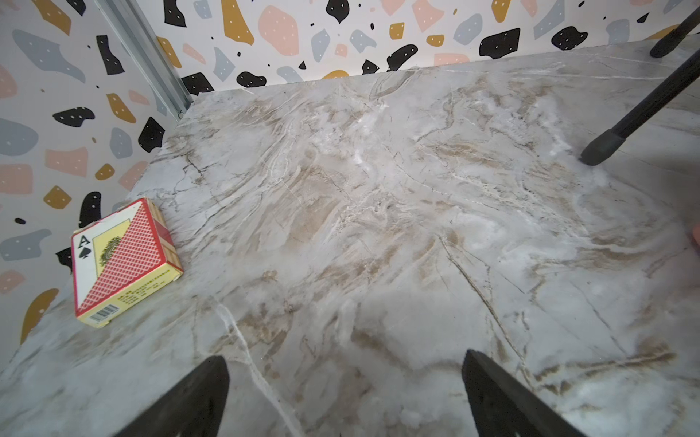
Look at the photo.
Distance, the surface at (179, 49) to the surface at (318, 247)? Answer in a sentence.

My estimate is 40.3 centimeters.

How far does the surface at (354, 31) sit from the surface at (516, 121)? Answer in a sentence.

They're about 25.3 centimeters apart.

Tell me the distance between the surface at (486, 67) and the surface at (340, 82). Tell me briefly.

approx 20.9 centimeters

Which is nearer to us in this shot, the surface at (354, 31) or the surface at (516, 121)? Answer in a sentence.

I'd say the surface at (516, 121).

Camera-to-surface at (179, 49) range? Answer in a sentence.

The depth is 38.1 centimeters.

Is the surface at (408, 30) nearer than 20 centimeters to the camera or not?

No

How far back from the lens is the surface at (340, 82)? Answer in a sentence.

The surface at (340, 82) sits about 37.2 centimeters away.

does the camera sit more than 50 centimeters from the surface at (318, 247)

No

